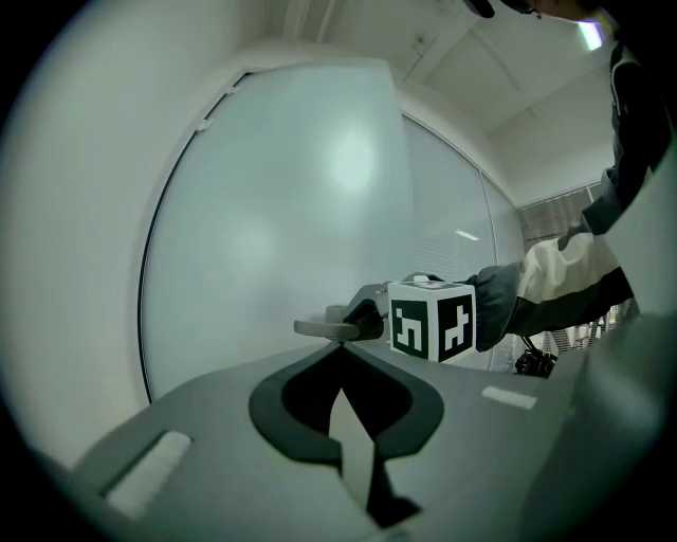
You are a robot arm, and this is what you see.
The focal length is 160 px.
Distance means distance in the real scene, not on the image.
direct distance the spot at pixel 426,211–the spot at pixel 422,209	0.032 m.
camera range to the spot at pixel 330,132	0.630 m.
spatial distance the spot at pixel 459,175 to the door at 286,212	1.277 m.
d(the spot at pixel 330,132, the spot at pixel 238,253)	0.688 m.
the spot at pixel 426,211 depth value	0.756 m.
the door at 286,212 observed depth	0.539 m.
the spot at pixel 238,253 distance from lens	0.479 m.
